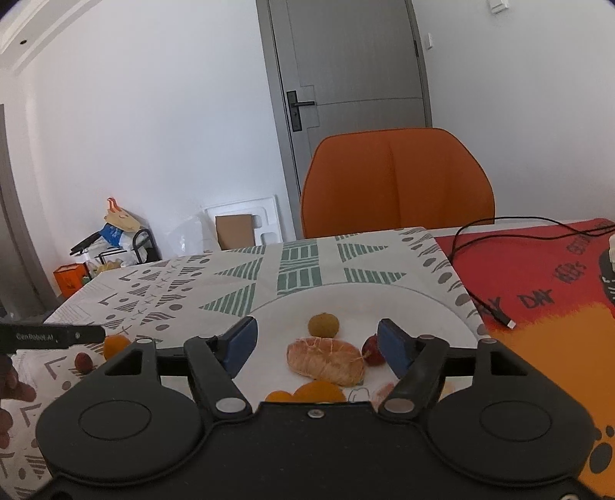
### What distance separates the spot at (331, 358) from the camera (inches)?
8.3

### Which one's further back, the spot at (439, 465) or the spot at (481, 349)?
spot at (481, 349)

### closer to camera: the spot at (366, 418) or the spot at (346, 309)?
spot at (366, 418)

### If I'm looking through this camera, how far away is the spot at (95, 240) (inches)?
62.9

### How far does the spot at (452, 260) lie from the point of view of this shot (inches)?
14.3

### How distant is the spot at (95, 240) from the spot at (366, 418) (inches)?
86.8

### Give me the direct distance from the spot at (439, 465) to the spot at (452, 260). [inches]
14.5

